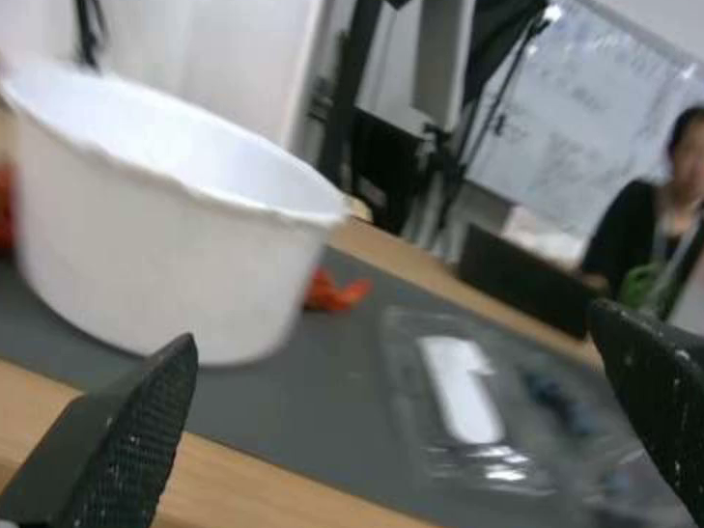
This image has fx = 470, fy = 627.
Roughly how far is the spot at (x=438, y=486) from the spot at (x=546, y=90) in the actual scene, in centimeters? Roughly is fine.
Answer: 264 centimeters
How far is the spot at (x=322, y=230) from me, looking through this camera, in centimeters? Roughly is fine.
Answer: 31 centimeters
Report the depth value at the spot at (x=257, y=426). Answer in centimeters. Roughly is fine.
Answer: 27 centimeters
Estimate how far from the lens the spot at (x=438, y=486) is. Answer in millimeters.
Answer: 292 millimeters
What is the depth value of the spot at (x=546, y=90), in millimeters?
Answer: 2594 millimeters
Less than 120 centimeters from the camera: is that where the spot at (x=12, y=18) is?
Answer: yes
